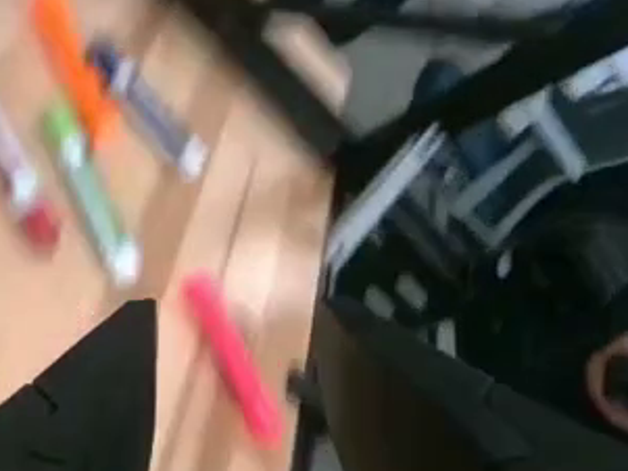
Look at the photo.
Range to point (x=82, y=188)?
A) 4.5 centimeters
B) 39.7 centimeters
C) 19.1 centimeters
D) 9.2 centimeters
B
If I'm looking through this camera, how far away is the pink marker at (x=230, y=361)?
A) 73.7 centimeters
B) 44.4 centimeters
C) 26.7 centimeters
B
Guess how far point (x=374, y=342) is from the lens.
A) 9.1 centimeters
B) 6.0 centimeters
A
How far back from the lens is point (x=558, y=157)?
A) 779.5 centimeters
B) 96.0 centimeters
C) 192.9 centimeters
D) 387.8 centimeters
C
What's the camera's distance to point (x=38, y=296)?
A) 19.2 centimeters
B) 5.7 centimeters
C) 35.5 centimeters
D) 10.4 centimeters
C
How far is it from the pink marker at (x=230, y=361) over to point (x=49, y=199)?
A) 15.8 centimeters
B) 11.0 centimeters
A
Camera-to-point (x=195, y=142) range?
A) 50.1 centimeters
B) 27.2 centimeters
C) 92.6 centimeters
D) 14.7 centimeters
A
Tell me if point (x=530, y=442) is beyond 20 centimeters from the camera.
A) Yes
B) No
B
